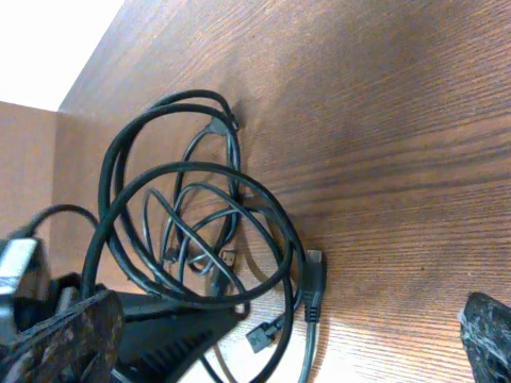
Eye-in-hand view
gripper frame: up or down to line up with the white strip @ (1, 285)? down
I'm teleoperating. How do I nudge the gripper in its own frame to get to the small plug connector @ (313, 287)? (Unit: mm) right 12, down 75, forward 100
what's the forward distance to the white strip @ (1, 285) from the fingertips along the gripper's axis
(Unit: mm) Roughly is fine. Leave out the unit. 40
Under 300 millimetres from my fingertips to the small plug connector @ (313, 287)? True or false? true
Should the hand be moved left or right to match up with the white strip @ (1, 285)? left
